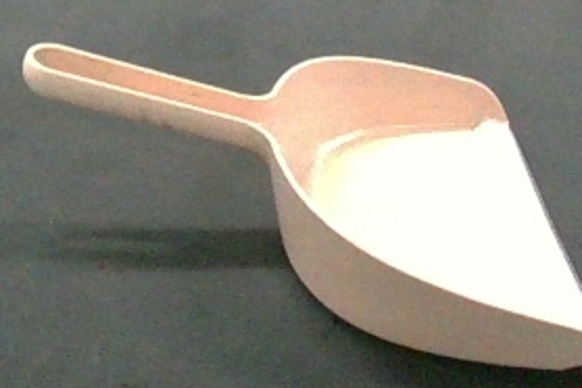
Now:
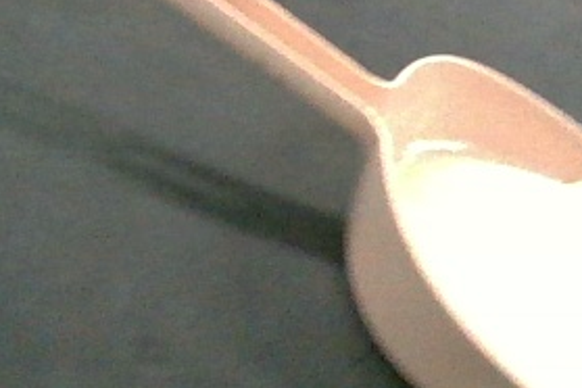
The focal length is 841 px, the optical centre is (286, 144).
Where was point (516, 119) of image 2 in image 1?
[406, 91]
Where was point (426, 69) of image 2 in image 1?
[300, 75]
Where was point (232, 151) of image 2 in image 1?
[162, 209]
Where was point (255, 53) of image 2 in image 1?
[134, 109]
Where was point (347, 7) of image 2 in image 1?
[235, 58]
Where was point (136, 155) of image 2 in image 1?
[75, 242]
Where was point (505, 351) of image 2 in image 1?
[453, 281]
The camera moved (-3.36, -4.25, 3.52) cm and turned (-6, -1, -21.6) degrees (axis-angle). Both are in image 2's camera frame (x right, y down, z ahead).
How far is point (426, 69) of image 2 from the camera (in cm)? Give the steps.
Match in image 1: (300, 75)
Lens distortion: small
Without the rotation = (300, 75) rotated by (6, 1, 21.6) degrees = (356, 0)
Parallax in x = 356 − 426 = -70 px
Pixels from centre = 356 − 286 = 70 px
Depth = (focal length × move right − pixels from centre × move ahead) / parallax = (841 × (-3.36) − 70 × 3.52) / (-70) = (-2825.76 − 246.4) / (-70) = -3072.16 / (-70) = 43.9 cm
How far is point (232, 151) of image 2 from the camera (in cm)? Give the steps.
Match in image 1: (162, 209)
Lens distortion: small
Without the rotation = (162, 209) rotated by (6, 1, 21.6) degrees = (178, 75)
Parallax in y = 75 − 151 = -76 px
Pixels from centre = 75 − 144 = -69 px
Depth = (focal length × move down − pixels from centre × move ahead) / parallax = (841 × (-4.25) − (-69) × 3.52) / (-76) = (-3574.25 − (-242.88)) / (-76) = -3331.37 / (-76) = 43.8 cm
